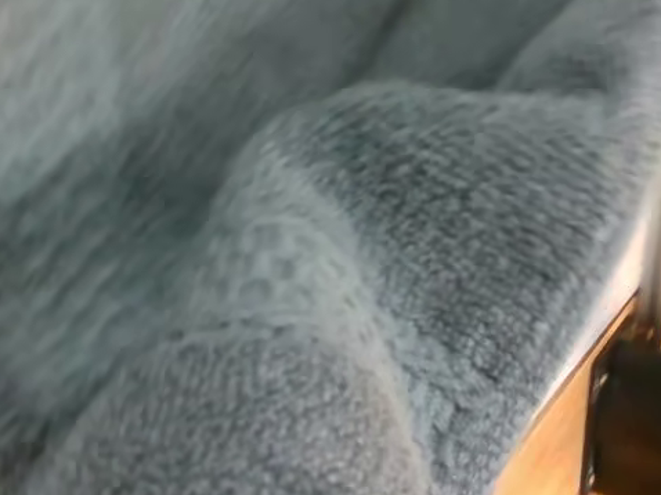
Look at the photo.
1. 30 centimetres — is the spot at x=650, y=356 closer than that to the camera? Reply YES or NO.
NO
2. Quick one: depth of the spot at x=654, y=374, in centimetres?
46.4 centimetres
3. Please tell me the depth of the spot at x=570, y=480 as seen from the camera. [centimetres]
45.8 centimetres
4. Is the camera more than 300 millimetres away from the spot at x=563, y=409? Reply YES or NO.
YES
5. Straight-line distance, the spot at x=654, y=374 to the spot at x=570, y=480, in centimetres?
7.5 centimetres
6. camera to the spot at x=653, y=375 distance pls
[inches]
18.2 inches
